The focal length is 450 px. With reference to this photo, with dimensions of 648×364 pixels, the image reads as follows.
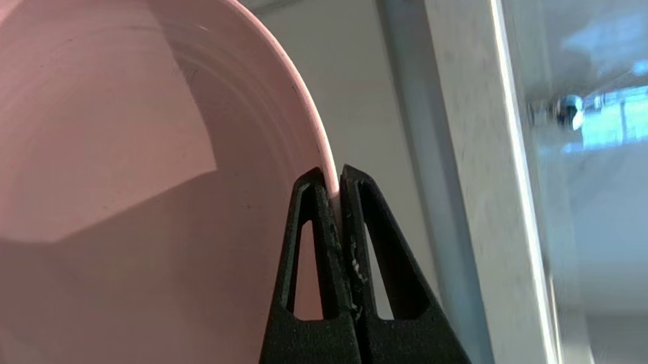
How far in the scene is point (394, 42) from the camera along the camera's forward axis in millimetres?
299

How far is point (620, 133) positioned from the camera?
69.5cm

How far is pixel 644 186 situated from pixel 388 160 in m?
0.585

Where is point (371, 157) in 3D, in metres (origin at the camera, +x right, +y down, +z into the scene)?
(0.034, -0.017, 0.328)

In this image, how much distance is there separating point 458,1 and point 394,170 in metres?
0.115

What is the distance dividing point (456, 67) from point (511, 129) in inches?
2.01

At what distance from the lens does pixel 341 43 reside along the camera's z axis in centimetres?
31.5

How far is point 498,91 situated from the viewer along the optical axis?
0.277 metres

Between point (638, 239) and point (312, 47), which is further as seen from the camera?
point (638, 239)

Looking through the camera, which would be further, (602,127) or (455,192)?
(602,127)

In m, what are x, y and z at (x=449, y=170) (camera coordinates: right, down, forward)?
(0.083, -0.008, 0.304)

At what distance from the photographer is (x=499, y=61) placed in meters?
0.273

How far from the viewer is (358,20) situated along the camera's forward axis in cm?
30.6

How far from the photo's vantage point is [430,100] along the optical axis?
297mm

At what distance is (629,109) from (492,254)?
52.6 cm

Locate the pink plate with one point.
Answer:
(70, 190)

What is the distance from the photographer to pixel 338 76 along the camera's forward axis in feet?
1.060

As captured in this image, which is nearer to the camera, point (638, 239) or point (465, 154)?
point (465, 154)
